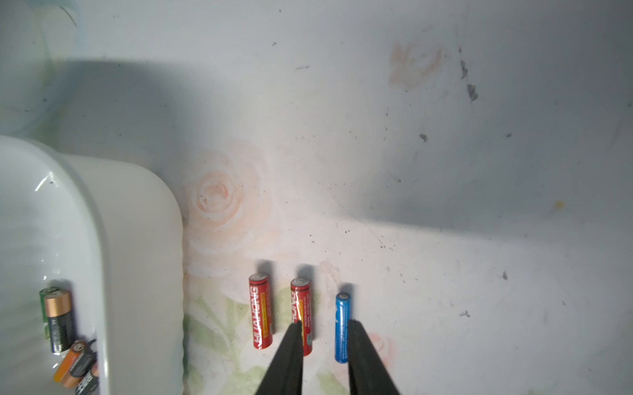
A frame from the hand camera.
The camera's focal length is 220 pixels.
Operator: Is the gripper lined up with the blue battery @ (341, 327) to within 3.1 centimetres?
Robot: no
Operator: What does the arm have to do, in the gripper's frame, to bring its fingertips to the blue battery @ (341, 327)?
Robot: 1.6 centimetres to the right, 4.8 centimetres down and 3.5 centimetres forward
